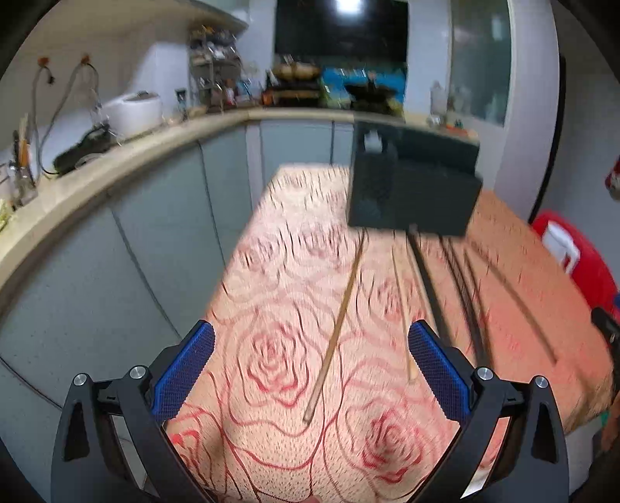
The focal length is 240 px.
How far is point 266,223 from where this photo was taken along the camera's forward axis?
371 mm

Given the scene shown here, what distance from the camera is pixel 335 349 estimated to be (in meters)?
0.205

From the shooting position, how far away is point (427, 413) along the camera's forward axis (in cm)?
15.1

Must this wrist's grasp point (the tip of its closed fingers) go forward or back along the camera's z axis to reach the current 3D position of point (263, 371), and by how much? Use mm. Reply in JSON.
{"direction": "forward", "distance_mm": 56}

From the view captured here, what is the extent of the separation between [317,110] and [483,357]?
118.6 cm

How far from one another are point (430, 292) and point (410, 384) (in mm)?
122

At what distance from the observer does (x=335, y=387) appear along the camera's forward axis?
177 mm

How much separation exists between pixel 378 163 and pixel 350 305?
186mm

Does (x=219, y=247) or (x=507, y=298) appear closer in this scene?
(x=507, y=298)

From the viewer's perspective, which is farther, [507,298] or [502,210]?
[502,210]

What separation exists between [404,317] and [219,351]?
18.9cm

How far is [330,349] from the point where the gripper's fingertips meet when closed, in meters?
0.092

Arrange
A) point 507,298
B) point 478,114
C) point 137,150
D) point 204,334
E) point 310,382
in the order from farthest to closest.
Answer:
point 478,114 > point 137,150 > point 507,298 > point 310,382 > point 204,334

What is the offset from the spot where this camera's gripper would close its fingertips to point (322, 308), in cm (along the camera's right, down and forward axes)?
(1.3, 1.9, 11.3)

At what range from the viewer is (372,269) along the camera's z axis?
0.291 m

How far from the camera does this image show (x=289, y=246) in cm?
32.6

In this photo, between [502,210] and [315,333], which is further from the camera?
[502,210]

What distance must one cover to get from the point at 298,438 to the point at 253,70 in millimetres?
1862

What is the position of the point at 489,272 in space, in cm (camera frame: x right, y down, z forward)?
(27.7, 2.4, 29.0)

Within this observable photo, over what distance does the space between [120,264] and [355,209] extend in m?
0.538

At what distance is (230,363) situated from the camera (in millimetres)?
190

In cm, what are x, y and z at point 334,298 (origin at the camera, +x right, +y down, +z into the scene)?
(2.7, 4.5, 25.5)

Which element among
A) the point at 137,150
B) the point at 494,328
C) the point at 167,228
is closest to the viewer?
the point at 494,328

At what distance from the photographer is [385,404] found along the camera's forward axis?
163mm

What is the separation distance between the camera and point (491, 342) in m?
0.198

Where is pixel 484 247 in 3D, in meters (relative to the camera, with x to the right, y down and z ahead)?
(0.310, -0.017, 0.340)

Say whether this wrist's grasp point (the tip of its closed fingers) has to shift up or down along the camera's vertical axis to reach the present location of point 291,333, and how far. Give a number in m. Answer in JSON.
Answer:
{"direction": "down", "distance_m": 0.038}
